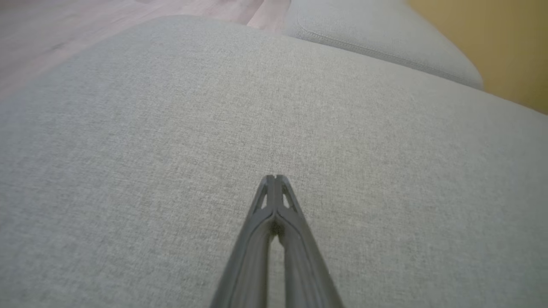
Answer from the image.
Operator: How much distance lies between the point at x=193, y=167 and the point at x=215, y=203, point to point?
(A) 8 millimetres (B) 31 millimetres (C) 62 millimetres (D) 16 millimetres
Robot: (B)
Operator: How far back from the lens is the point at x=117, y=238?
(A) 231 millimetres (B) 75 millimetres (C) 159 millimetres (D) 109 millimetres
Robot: (D)
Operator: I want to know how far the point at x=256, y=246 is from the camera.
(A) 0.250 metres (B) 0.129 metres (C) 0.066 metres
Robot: (C)
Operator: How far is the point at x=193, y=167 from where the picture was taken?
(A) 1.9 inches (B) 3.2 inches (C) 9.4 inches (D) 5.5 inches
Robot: (D)
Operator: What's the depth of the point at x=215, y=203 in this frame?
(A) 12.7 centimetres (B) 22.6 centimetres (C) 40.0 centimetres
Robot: (A)
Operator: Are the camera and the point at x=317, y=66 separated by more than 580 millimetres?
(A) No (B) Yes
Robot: (A)
